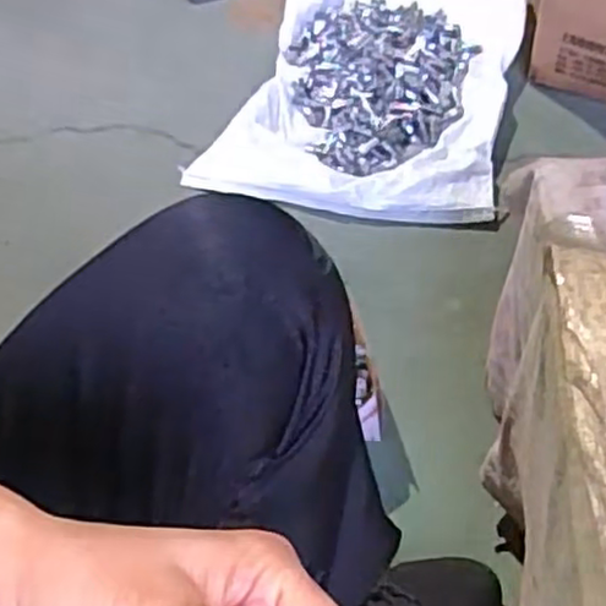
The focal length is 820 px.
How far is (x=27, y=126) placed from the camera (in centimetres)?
121.6

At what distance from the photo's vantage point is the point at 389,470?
0.770m

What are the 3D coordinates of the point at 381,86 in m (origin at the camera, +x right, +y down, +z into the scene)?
(0.110, -0.291, 1.154)

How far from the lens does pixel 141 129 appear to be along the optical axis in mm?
1192

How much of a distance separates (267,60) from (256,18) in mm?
103

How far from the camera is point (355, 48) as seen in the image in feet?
4.025

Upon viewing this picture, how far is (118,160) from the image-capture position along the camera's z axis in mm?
1151

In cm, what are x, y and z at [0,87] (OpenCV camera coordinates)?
(-44.3, -31.2, 130.1)

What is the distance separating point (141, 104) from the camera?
121.8 cm

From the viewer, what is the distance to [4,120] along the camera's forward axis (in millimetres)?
1227

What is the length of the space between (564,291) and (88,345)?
27.8 cm

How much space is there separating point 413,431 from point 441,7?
2.540ft

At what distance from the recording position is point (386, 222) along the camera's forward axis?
1.016 meters

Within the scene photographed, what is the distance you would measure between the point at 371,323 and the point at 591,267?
1.307 ft

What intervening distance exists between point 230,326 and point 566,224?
11.12 inches

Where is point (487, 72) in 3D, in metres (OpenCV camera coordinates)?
(0.269, -0.326, 1.205)

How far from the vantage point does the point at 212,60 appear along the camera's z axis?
131.4 cm

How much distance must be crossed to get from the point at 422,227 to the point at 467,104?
0.253 meters
